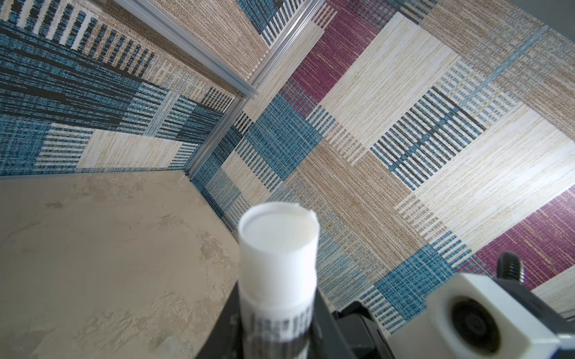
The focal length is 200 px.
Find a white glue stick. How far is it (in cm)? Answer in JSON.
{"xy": [272, 267], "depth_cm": 5.4}
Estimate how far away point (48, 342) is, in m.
0.270
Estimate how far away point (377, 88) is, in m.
0.574
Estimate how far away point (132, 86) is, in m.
0.445
